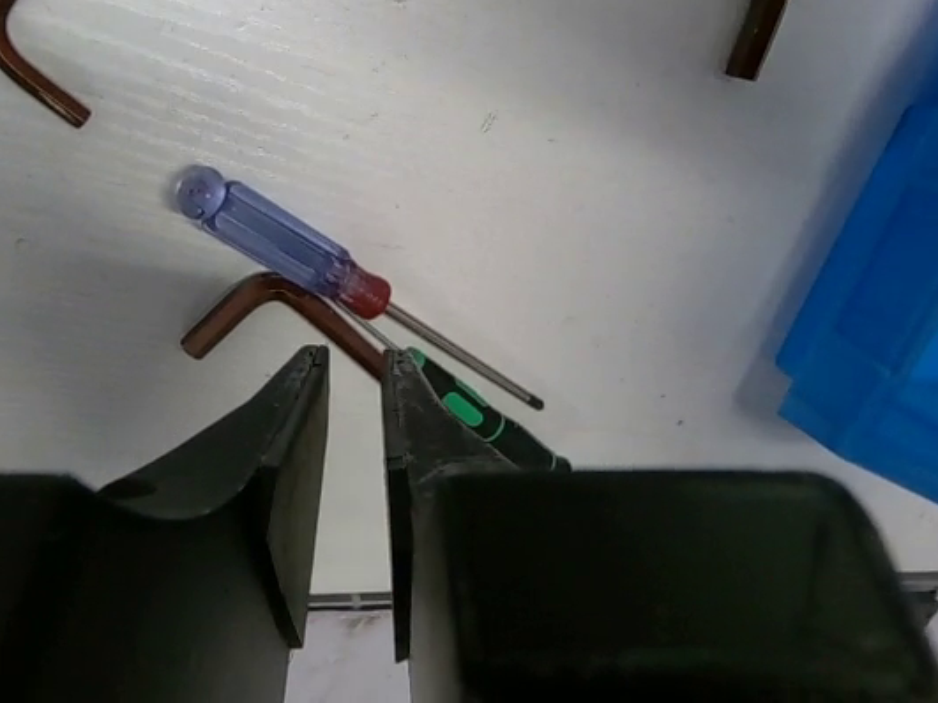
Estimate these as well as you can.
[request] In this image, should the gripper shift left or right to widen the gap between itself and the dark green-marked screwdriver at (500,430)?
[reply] Left.
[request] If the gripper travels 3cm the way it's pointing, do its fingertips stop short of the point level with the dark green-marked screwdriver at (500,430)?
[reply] Yes.
